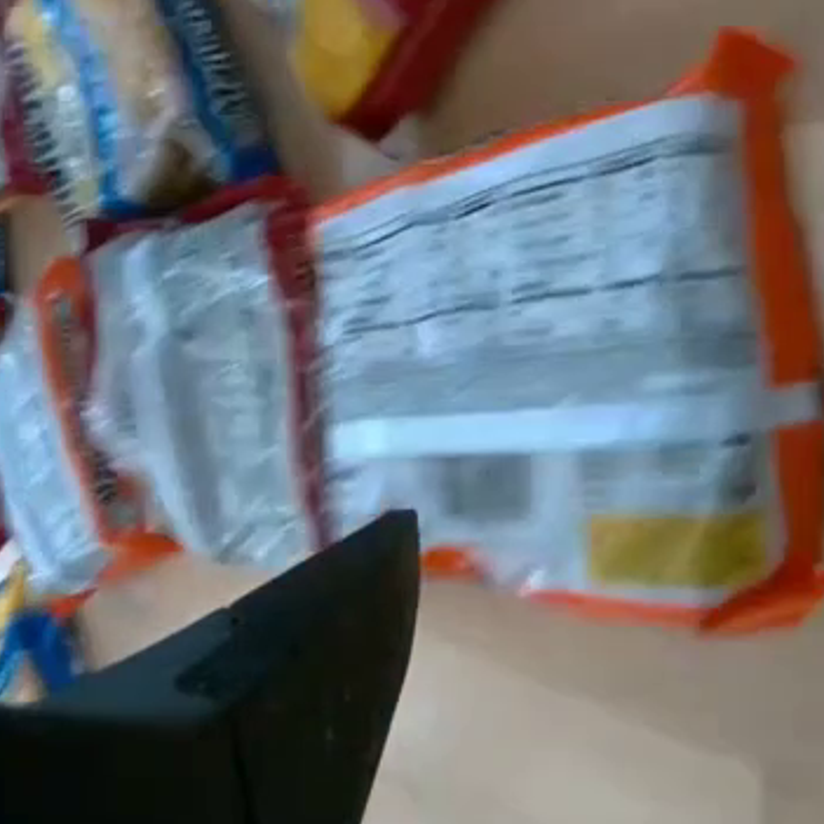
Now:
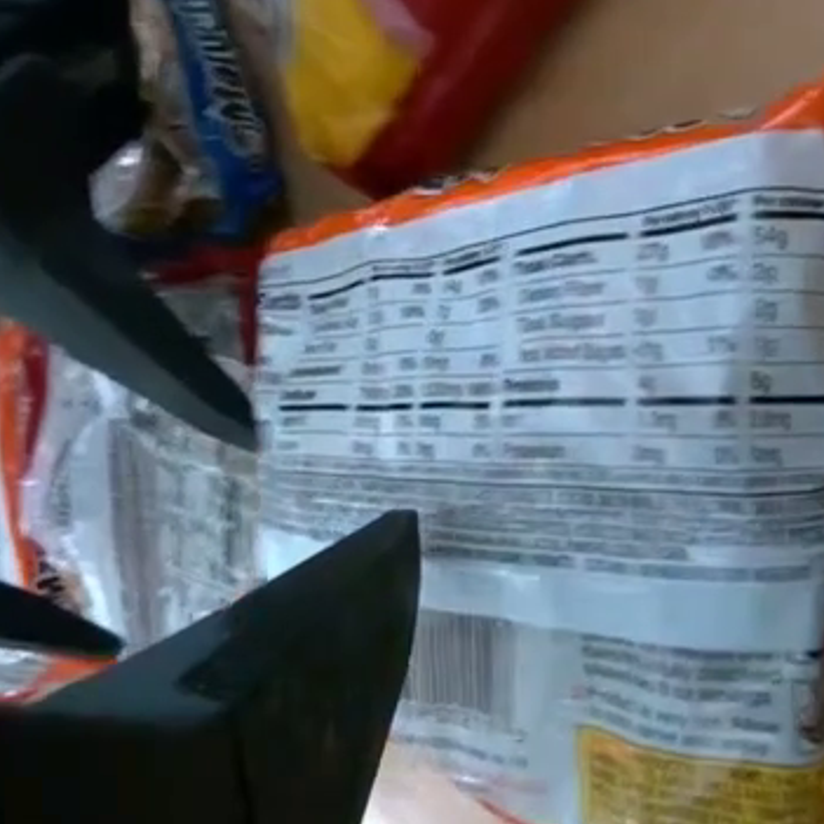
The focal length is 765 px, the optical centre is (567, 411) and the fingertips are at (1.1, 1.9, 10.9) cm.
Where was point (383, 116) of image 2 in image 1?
[369, 74]
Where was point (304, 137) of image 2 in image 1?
[308, 97]
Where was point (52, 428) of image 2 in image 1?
[106, 356]
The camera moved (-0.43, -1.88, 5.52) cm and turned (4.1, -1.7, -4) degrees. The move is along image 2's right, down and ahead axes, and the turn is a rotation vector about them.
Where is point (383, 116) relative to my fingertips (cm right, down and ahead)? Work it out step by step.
Match in image 1: (369, 74)
Lens distortion: small
Without the rotation = (369, 74) rotated by (-4.1, 1.7, 4) degrees = (420, 128)
Disparity in x = 420 - 383 = 37 px
Pixels from centre = 420 - 567 = -147 px
Depth = (focal length * move right - pixels from centre * move ahead) / disparity = (765 * (-0.43) - (-147) * 5.52) / 37 = (-328.95 - (-811.44)) / 37 = 482.49 / 37 = 13.0 cm
Right of the camera = (x - centre x) * depth / focal length = (383 - 567) * 13.0 / 765 = -3.1 cm
Down from the camera = (y - centre y) * depth / focal length = (116 - 411) * 13.0 / 765 = -5.0 cm
Offset = (right, down, depth) - fingertips = (-3.1, -5.0, 13.0) - (1.1, 1.9, 10.9) = (-4.2, -6.9, 2.1) cm
If I closed now, would that point be between the fingertips? no
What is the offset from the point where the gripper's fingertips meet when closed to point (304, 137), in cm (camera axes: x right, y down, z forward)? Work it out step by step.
Match in image 1: (308, 97)
Lens distortion: small
Without the rotation = (308, 97) rotated by (-4.1, 1.7, 4) degrees = (359, 146)
Disparity in x = 359 - 304 = 55 px
Pixels from centre = 359 - 567 = -208 px
Depth = (focal length * move right - pixels from centre * move ahead) / disparity = (765 * (-0.43) - (-208) * 5.52) / 55 = (-328.95 - (-1148.16)) / 55 = 819.21 / 55 = 14.9 cm
Right of the camera = (x - centre x) * depth / focal length = (304 - 567) * 14.9 / 765 = -5.1 cm
Down from the camera = (y - centre y) * depth / focal length = (137 - 411) * 14.9 / 765 = -5.3 cm
Offset = (right, down, depth) - fingertips = (-5.1, -5.3, 14.9) - (1.1, 1.9, 10.9) = (-6.2, -7.2, 4.0) cm
If I closed now, would that point be between the fingertips? no
